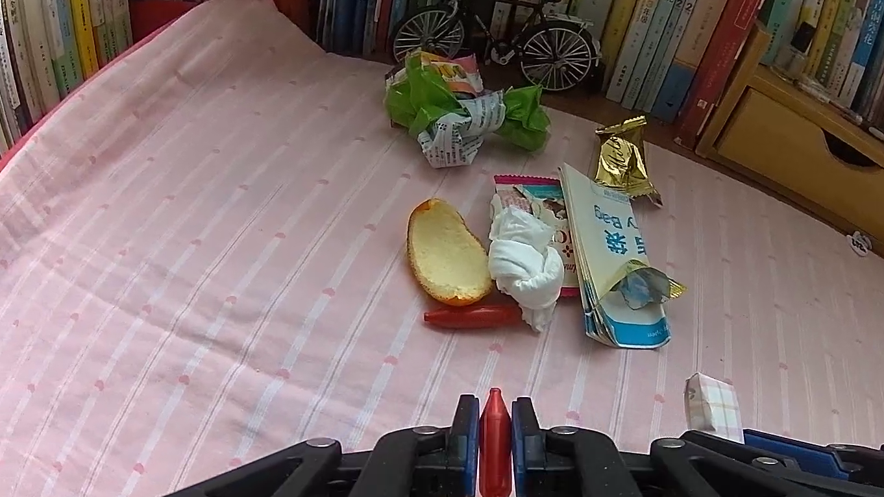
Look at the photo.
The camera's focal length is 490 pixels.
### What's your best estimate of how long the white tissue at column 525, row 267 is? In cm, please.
Approximately 5.0 cm.

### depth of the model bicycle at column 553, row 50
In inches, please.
Roughly 14.6 in.

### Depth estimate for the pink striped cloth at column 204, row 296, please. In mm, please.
Roughly 216 mm from the viewpoint.

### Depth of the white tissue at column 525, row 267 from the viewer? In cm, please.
It's about 22.3 cm away.

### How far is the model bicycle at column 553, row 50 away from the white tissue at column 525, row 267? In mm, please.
They're about 243 mm apart.

